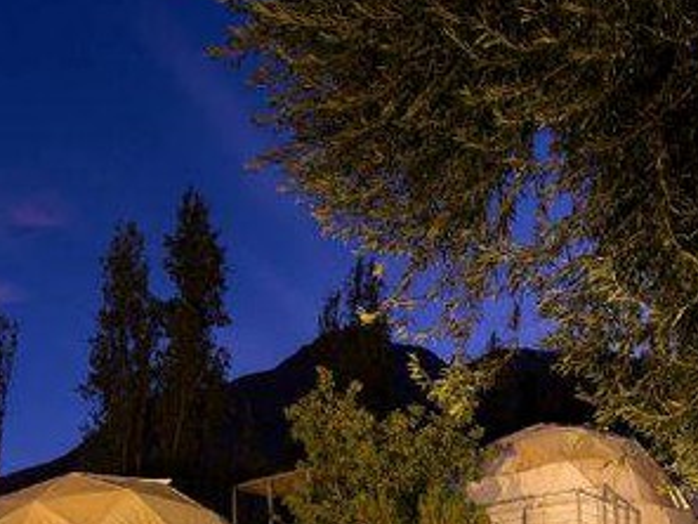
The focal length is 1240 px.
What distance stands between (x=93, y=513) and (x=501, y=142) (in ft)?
41.3

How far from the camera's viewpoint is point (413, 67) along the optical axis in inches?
320

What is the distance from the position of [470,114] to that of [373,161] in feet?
3.56

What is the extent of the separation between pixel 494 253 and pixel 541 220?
42 centimetres

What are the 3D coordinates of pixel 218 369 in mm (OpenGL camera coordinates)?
(-3897, -3192, -36481)

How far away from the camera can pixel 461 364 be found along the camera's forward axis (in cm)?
967

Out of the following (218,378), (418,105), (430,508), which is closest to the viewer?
(418,105)

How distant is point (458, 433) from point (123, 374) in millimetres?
14058

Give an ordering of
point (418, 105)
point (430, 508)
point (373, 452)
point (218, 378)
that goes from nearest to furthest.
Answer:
point (418, 105), point (430, 508), point (373, 452), point (218, 378)

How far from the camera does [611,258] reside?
8249 mm

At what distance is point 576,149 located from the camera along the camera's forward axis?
7.92 metres

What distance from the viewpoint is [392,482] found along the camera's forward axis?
23.9 m

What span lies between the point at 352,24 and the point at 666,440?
158 inches

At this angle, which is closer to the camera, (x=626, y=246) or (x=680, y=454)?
(x=626, y=246)

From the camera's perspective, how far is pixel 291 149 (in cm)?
962

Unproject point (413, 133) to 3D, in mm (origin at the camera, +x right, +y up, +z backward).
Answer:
(445, 887, -8856)

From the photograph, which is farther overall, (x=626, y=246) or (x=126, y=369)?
(x=126, y=369)

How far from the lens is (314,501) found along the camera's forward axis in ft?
82.4

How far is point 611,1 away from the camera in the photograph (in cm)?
690

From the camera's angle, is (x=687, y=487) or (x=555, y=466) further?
(x=555, y=466)

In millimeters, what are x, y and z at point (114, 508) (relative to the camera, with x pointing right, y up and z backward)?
(-3665, -3840, -18877)

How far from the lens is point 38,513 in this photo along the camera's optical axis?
18.8 m

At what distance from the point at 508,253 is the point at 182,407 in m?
27.5
